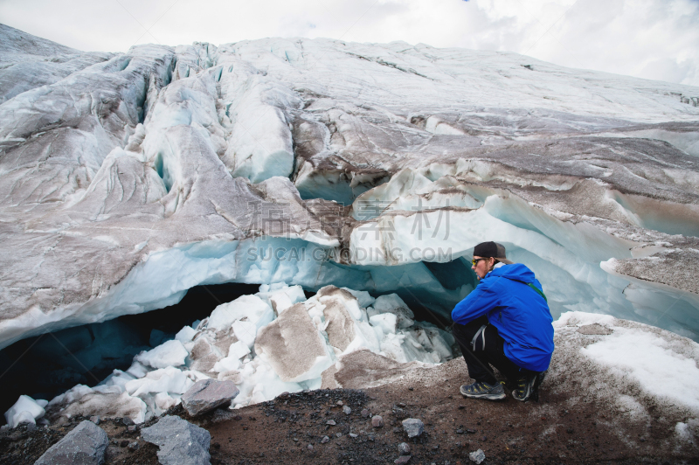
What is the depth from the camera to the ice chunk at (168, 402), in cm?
387.7
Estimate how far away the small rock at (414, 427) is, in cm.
226.0
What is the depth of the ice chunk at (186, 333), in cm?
512.1
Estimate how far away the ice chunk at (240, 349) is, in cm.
473.8
